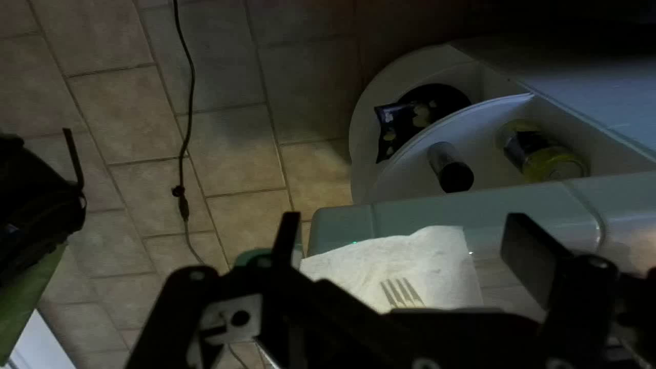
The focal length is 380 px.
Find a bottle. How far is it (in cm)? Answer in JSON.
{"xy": [538, 155], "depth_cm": 46.2}
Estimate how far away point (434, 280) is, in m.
0.277
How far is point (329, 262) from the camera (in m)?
0.270
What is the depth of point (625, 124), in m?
0.404
